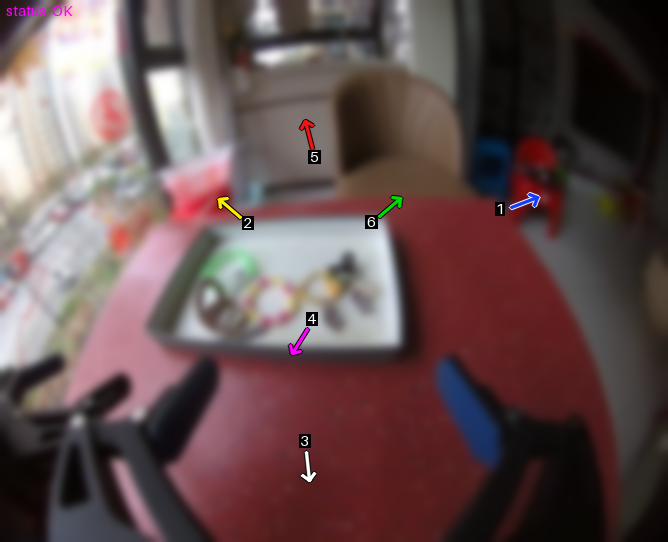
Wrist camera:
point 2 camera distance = 107 centimeters
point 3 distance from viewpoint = 16 centimeters
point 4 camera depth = 23 centimeters
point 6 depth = 47 centimeters
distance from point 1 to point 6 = 132 centimeters
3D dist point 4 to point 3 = 12 centimeters
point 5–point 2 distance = 74 centimeters
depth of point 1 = 115 centimeters
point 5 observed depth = 138 centimeters
